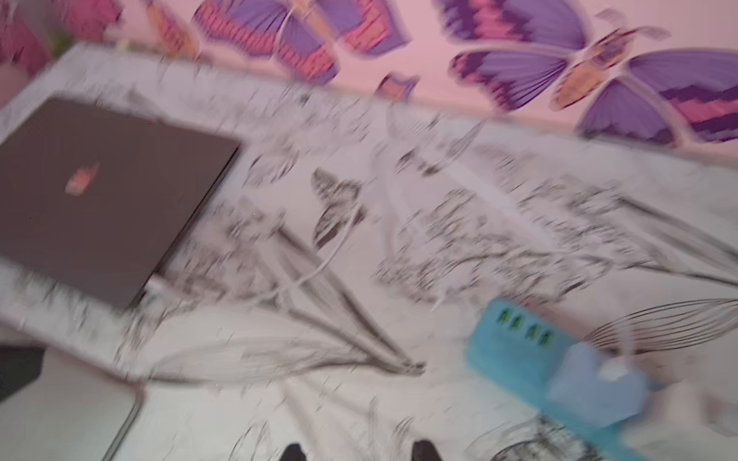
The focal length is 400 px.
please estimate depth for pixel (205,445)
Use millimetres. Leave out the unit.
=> 300
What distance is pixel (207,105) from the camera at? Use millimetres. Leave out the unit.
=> 519
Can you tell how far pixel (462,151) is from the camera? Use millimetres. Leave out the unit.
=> 442
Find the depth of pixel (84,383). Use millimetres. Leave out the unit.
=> 320
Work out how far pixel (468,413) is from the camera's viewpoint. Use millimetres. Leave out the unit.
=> 300
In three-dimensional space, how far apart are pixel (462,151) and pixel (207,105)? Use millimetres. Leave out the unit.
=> 329
